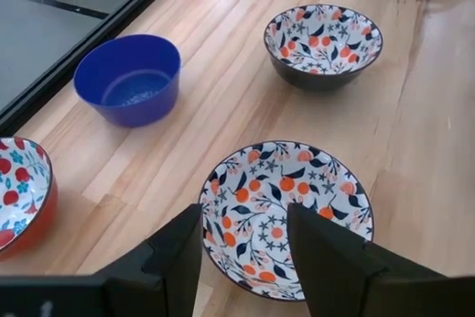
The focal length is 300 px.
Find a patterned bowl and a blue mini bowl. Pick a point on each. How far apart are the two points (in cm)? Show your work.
Patterned bowl: at (322, 38), depth ≈ 35.4 cm
Blue mini bowl: at (127, 72), depth ≈ 37.5 cm
Offset across the image ≈ 24.3 cm
Depth offset = 37.5 - 35.4 = 2.1 cm
Distance = sqrt(offset across the image^2 + depth offset^2) = sqrt(24.3^2 + 2.1^2) = 24.4 cm
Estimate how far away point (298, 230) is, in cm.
9.2
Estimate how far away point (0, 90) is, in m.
1.74
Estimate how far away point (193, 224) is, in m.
0.09
